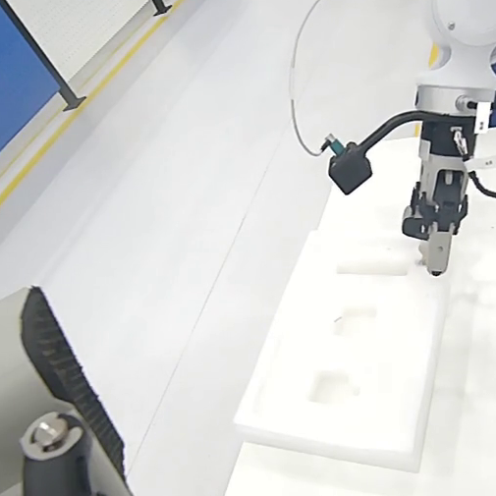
[INFO] the white foam tray width across (millimeters): 204
